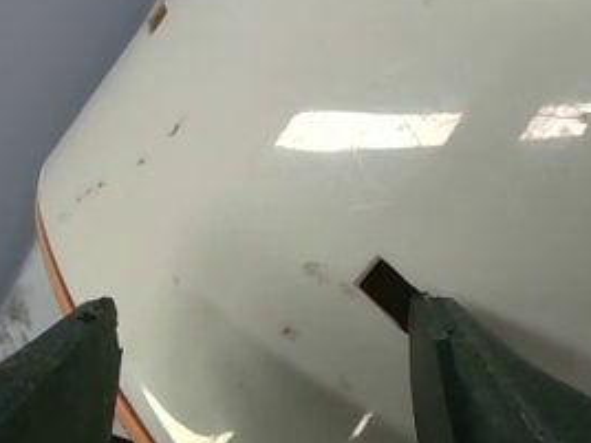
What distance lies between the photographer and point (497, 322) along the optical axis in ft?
0.494

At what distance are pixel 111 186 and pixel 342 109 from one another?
6.3 cm

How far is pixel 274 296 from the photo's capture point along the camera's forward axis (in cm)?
16.5

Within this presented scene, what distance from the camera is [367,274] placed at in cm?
15.7

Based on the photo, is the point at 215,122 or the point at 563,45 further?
the point at 215,122

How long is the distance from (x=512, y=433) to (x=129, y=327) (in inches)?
4.28

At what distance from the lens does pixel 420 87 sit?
0.156 metres

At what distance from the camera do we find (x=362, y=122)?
0.525ft

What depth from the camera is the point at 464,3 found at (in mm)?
154

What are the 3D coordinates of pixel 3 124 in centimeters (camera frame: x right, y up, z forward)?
(-23.1, 7.7, 68.4)

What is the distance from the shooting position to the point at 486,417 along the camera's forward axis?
95mm

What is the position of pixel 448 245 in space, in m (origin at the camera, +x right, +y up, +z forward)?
(0.027, -0.004, 0.152)

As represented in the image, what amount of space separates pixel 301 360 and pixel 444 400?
0.046 meters

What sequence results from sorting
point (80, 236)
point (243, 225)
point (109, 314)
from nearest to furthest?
1. point (109, 314)
2. point (243, 225)
3. point (80, 236)

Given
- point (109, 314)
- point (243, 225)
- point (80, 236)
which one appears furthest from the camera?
point (80, 236)

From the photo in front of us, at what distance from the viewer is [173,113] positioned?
0.190 metres

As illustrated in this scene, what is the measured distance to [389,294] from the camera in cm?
15.6

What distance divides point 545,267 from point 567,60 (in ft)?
0.116

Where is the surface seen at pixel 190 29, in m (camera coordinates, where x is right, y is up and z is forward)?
(-0.024, 0.044, 0.197)

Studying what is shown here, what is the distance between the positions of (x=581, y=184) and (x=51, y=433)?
93 mm

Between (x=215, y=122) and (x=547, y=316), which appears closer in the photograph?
(x=547, y=316)
